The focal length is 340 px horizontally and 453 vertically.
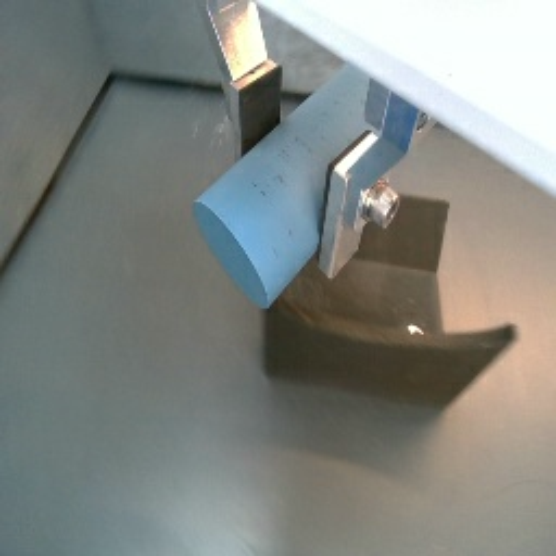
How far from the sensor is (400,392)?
0.703 feet

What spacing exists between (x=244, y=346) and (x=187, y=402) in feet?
0.151

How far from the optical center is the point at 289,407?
21.7 centimetres

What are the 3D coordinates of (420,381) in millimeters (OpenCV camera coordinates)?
(88, 45, 199)

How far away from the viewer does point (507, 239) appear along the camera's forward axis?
0.276m

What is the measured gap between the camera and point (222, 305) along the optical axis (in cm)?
24.9

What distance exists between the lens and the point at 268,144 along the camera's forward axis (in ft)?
0.451

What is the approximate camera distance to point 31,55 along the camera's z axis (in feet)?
0.977

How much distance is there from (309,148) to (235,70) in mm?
37

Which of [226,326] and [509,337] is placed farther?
[226,326]

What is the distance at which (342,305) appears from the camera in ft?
0.790

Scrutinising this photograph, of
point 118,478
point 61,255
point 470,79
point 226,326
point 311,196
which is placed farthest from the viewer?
point 61,255

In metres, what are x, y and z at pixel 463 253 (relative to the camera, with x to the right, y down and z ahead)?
(0.154, -0.016, 0.270)

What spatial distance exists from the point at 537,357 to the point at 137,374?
27.3 centimetres

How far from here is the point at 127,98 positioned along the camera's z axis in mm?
353

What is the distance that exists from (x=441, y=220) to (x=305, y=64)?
182 millimetres

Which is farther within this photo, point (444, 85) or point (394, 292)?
point (394, 292)

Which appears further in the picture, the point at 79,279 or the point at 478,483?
the point at 79,279

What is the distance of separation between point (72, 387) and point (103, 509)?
64 mm

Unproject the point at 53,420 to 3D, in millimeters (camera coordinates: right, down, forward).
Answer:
(-138, 66, 212)

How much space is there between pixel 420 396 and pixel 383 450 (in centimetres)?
3.5

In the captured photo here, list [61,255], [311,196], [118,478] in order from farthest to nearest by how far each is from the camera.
[61,255] → [118,478] → [311,196]

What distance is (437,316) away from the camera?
23.8 cm
